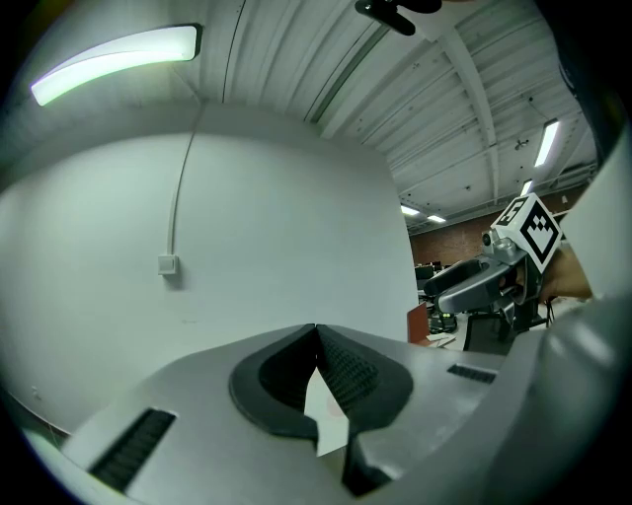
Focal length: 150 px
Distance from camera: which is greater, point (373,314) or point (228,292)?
point (373,314)
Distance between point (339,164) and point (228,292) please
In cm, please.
124.1
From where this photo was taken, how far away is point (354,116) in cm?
113.1
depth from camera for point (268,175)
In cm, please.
82.6
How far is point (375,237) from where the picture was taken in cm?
120.9
